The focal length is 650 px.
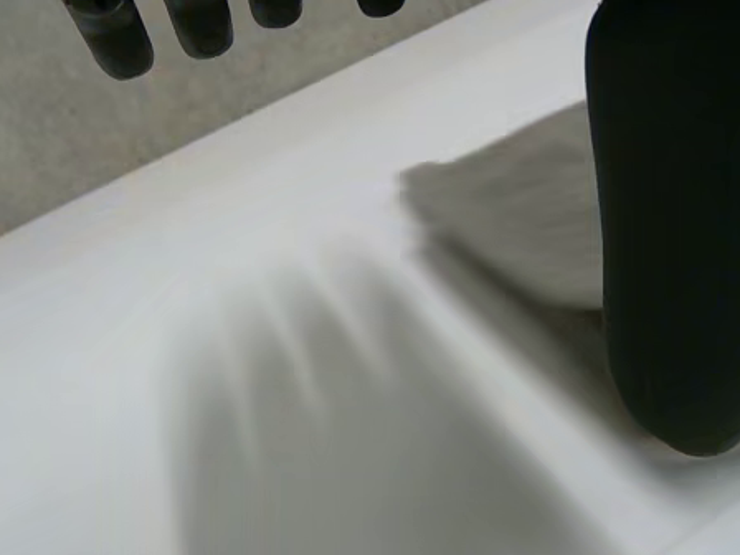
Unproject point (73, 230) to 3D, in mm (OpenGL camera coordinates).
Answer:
(-229, 37, -511)

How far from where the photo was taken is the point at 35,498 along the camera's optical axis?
0.263 m

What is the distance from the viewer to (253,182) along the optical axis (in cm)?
44.8

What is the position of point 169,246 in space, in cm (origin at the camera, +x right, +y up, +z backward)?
(-12.5, 1.9, -40.9)

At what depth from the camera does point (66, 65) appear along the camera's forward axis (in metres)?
0.543

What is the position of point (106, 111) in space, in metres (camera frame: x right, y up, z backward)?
(-0.229, 0.145, -0.567)

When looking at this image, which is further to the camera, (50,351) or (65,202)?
(65,202)

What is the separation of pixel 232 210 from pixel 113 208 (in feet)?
0.491

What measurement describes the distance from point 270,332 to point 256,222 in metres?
0.114

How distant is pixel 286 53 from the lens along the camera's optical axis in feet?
1.964

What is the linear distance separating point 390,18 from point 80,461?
49.6 centimetres

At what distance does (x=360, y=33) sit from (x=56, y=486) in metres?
0.486

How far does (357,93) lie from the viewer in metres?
0.532

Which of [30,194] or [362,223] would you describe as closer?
[362,223]

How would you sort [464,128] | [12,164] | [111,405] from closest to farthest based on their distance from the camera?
[111,405] → [464,128] → [12,164]

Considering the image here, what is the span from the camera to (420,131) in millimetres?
415

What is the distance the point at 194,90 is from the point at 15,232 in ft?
0.644

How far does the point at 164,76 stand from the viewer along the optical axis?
572mm

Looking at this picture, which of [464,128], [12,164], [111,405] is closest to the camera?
[111,405]

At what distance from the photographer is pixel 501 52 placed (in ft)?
1.603

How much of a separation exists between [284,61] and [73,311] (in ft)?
1.057

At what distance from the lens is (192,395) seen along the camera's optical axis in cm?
27.9

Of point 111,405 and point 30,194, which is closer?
point 111,405
